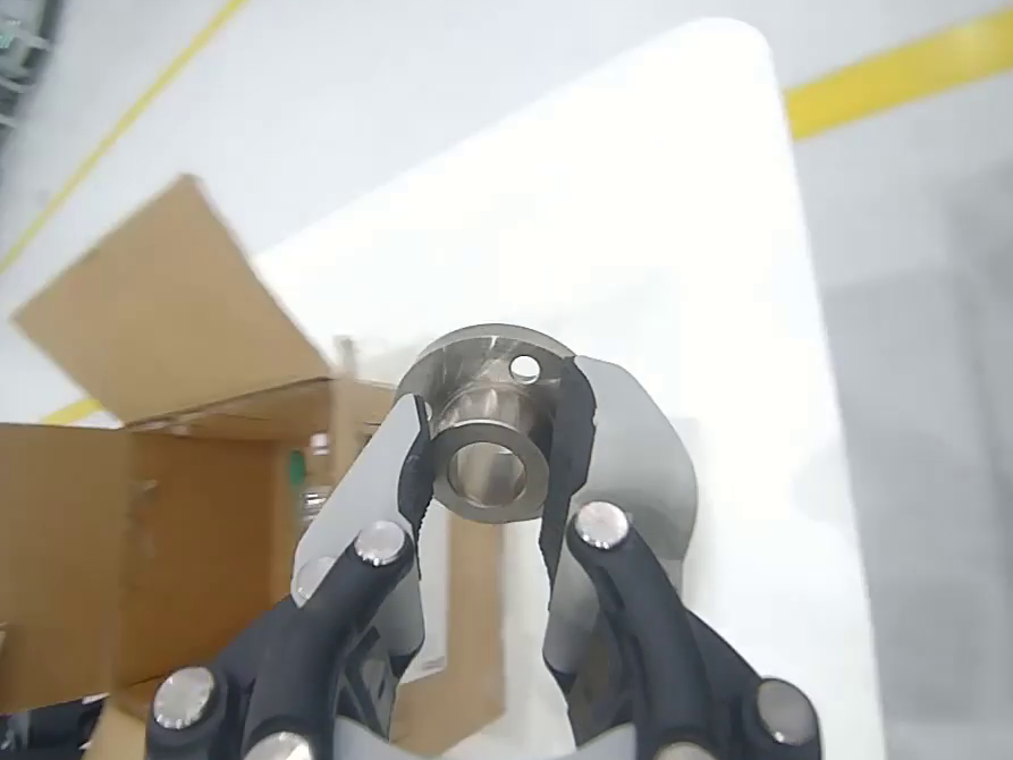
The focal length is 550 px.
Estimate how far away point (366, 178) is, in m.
1.53
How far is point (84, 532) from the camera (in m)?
0.46
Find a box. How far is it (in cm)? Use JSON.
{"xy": [116, 555], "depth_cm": 47.4}
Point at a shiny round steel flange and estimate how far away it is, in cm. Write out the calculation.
Pixel: (484, 380)
Edge pixels: (459, 515), (493, 325)
Span in the image = sqrt((493 - 459)^2 + (515 - 325)^2) = 193 px
Physical span: about 4.5 cm
Distance from the camera = focal length * physical span / span in the image = 550 * 4.5 / 193 = 12.8 cm
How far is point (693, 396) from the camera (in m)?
0.34
